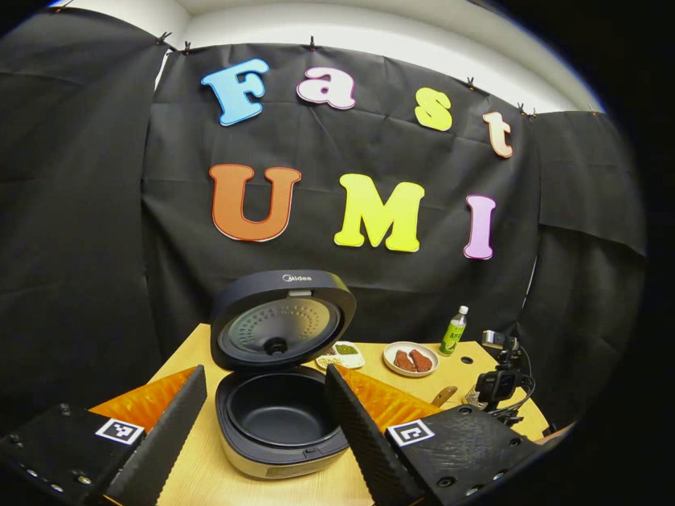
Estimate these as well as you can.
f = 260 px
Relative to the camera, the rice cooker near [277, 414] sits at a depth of thirty-eight centimetres.
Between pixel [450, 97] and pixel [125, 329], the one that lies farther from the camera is pixel [450, 97].
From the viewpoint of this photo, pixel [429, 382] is sixty-two centimetres away.
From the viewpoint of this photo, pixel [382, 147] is eighty-six centimetres away.
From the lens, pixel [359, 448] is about eight centimetres away.
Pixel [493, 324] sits ninety-seven centimetres from the camera.
